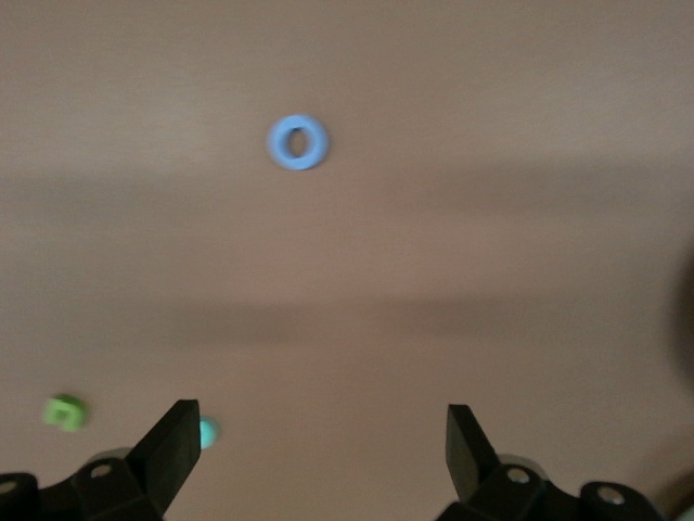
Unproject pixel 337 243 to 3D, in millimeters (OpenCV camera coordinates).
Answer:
(-8, -14, 279)

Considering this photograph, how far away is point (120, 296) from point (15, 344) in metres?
0.093

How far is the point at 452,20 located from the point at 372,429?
0.909ft

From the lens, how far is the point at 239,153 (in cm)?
26.8

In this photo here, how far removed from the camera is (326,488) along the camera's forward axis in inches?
12.78

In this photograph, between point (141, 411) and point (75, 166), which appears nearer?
point (75, 166)

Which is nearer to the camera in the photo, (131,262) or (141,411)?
(131,262)

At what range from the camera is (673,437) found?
30.3 cm

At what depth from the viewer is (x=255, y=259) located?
284 millimetres

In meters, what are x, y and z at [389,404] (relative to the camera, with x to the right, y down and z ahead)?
(0.029, 0.101, 0.305)

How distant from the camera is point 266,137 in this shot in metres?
0.265

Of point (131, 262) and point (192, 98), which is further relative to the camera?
point (131, 262)

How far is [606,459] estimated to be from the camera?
1.013 ft

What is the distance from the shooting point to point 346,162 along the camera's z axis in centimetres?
26.7

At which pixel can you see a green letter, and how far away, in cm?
(65,413), 31.7 cm

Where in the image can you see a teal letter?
(207,433)

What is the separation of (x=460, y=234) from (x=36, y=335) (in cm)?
31.1

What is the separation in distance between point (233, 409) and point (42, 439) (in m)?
0.156

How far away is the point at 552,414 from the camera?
0.990ft
